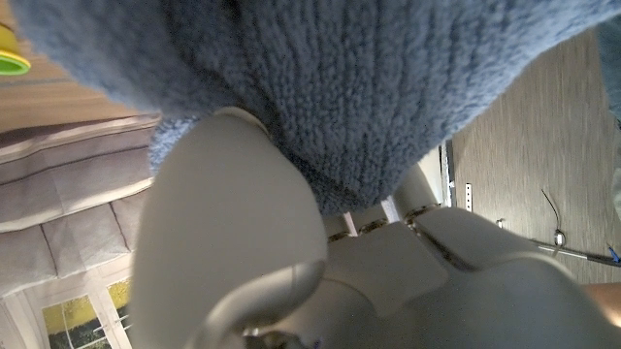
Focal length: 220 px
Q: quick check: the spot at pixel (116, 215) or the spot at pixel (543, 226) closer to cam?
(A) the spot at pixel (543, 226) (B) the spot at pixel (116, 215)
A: B
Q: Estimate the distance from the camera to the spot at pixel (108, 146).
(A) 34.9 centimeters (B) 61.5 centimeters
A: B
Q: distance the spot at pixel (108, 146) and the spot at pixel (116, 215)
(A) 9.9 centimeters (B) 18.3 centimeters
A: B
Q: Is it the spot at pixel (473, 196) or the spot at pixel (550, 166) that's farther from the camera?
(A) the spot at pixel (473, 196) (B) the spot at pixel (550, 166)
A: A
